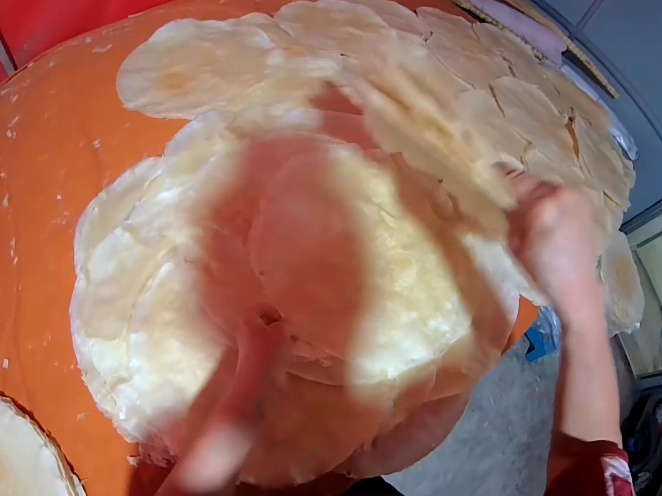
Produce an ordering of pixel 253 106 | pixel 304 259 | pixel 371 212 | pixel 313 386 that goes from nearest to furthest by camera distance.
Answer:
pixel 313 386
pixel 304 259
pixel 371 212
pixel 253 106

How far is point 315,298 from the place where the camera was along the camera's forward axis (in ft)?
1.503

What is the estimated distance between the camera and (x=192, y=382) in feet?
1.236

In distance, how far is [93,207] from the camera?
44.0 cm

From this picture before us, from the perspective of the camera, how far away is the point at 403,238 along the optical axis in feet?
1.751

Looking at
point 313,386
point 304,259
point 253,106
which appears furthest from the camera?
point 253,106

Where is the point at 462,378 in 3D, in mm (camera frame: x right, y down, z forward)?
(188, 180, 436)

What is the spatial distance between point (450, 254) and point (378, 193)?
15.5 centimetres

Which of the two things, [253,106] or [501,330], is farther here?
[253,106]

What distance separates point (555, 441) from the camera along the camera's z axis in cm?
25.7

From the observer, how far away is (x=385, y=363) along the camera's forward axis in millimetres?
436

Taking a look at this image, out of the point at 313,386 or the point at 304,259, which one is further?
the point at 304,259

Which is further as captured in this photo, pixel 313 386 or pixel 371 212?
pixel 371 212

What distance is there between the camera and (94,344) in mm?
365

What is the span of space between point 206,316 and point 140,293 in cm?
10.4

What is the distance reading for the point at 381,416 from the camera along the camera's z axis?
15.61 inches

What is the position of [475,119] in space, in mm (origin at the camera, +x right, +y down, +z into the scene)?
(379, -345, 804)

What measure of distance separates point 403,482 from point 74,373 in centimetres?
126.9

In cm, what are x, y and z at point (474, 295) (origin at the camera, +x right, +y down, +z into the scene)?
(23.3, 7.2, 51.9)

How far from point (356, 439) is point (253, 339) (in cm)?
19.1

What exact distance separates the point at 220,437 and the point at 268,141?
44.2cm

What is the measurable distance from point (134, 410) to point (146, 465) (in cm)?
7.6

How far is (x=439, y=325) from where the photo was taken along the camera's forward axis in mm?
476
